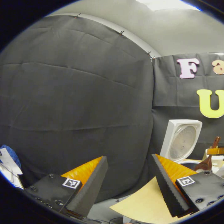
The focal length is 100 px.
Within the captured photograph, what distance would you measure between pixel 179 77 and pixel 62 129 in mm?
1323

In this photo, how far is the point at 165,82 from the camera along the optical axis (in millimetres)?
1078

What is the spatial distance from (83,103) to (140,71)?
2.702ft

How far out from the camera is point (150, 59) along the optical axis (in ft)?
4.049

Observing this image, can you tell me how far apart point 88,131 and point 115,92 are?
418mm

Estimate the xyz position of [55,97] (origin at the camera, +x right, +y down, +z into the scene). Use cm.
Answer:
(-33.0, -9.6, 50.4)

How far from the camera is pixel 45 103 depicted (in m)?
0.466

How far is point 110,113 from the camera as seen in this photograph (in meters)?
0.771

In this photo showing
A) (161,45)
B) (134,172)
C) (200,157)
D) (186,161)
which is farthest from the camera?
(161,45)

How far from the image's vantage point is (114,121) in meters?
0.797

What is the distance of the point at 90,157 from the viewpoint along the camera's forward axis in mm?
641

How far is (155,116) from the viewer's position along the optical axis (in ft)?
3.587

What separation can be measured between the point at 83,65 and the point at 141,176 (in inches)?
58.20

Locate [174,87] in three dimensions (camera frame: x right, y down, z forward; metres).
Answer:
(0.730, -0.350, 0.980)

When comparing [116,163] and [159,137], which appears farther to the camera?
[159,137]

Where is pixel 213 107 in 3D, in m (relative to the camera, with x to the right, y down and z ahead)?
(0.994, -0.060, 0.594)

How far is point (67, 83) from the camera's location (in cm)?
54.5

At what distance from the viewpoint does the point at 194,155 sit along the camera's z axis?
0.671m

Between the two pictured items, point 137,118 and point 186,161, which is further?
point 137,118

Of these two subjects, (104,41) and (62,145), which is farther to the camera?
(104,41)

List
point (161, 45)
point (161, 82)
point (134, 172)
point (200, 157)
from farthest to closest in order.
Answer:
point (161, 45) > point (161, 82) > point (134, 172) > point (200, 157)

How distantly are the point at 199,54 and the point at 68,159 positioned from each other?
6.131ft

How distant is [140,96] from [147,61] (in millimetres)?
658
